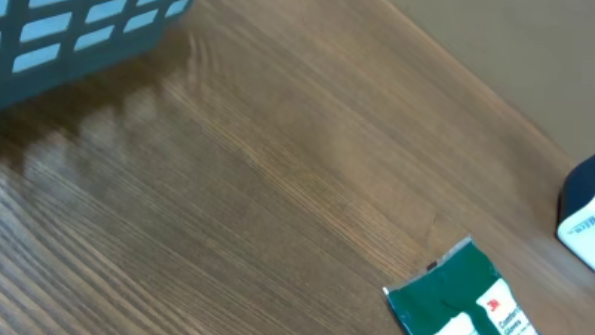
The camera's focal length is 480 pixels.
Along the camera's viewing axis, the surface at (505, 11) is 0.580 m out.
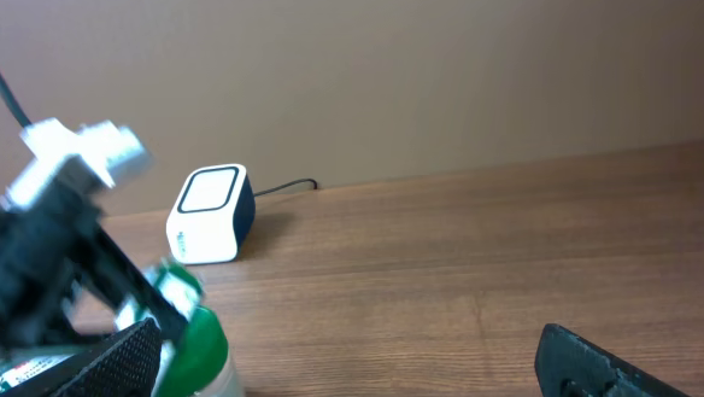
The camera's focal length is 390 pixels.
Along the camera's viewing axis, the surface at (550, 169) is 0.575 m out.
